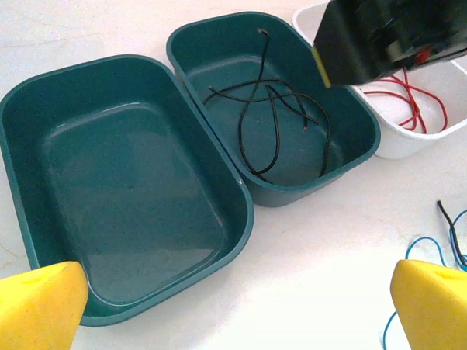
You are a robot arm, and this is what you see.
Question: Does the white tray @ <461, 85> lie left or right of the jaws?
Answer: right

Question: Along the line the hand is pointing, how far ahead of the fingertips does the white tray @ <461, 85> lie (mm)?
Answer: 318

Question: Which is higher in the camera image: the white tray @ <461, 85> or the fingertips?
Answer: the white tray @ <461, 85>

